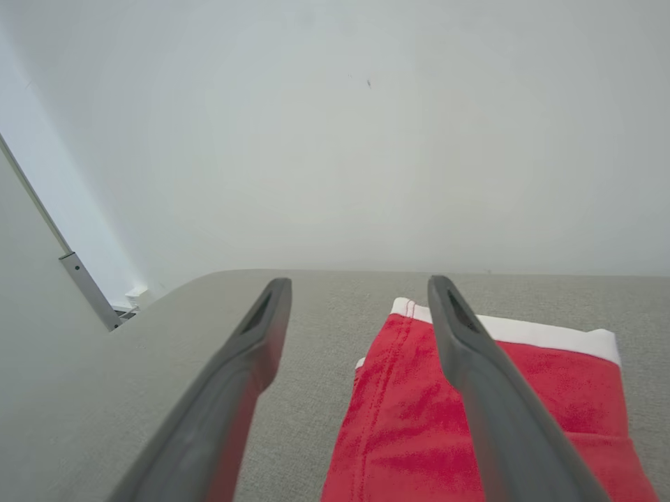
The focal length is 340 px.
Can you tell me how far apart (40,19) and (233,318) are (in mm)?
929

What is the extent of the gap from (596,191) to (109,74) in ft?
3.29

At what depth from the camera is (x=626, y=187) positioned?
0.42 meters

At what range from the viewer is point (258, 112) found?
26.51 inches

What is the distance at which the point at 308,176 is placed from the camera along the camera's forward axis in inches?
26.82

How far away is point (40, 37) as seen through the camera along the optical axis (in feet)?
2.92

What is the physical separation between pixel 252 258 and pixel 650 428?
812 millimetres

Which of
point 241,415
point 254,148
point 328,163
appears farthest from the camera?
point 254,148

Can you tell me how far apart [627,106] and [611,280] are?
0.790 feet

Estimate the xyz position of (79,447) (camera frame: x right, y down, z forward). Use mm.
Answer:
(-246, 189, 327)

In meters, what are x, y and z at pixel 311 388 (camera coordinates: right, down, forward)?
(-0.020, 0.119, 0.289)

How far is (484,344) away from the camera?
76 millimetres

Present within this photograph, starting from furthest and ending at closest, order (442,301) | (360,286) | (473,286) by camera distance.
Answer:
(360,286)
(473,286)
(442,301)

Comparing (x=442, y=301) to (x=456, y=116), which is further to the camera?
(x=456, y=116)

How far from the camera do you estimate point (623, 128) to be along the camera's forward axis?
1.305ft

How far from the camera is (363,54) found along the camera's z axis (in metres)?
0.53

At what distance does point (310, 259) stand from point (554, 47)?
0.56 m

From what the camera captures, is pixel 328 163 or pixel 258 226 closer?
pixel 328 163

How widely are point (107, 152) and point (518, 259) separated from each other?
1.05 m

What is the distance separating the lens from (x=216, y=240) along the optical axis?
916 millimetres

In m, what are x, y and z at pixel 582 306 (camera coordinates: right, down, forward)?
(0.223, 0.049, 0.280)

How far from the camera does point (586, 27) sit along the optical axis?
0.38 metres

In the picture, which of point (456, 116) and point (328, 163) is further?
point (328, 163)
